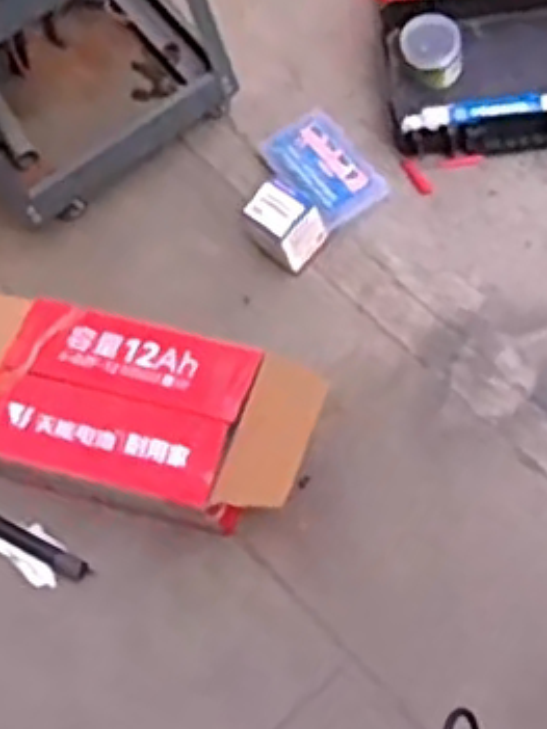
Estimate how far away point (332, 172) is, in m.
1.575
